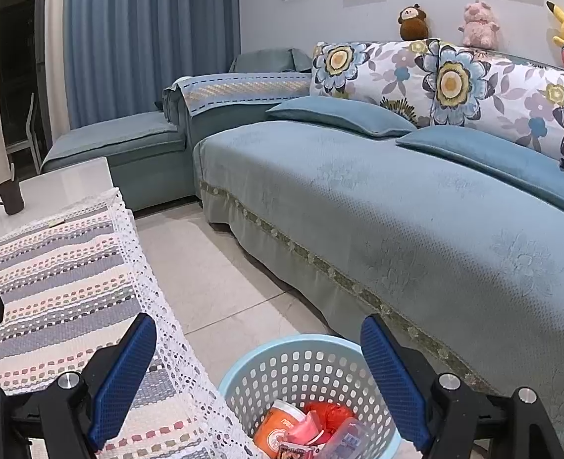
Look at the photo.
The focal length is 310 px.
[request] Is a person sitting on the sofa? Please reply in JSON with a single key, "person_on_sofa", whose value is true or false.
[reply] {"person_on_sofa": false}
[request] which one is more distant point x=487, y=129 or the pale blue basket @ x=242, y=380
[reply] point x=487, y=129
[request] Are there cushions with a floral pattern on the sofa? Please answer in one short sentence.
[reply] Yes, there are floral-patterned cushions on the sofa.
[request] Along the optical axis, what's the offset from point x=486, y=355 to point x=141, y=155? [centimetres] A rough figure will do.
[reply] 86cm
[request] Is the trash @ x=312, y=435 nearer than 80cm to the camera or not? True or false?
[reply] true
[request] Find the distance between point x=71, y=359 and the pale blue basket @ x=242, y=380. [centimetres] A rough figure will do.
[reply] 27cm
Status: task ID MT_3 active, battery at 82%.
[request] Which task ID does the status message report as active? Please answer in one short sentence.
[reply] The active task ID is MT_3.
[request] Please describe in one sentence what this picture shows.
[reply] The picture shows a living room with a fabric-covered sofa, a table with a striped, lace-edged cloth, and a perforated basket holding several items, with two gripper fingers visible at the bottom.
